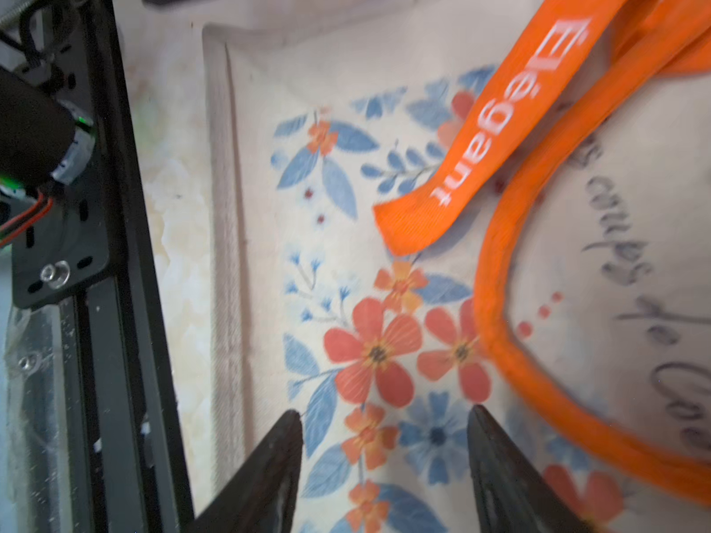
- From the tips of the fingers, how far forward along the approach axis is the leaf at pixel (337, 185)? Give it in centimeters. Round it. Leave out the unit.
= 11
- Is the leaf at pixel (337, 185) on the left or right of the gripper as seen in the photo?
= left
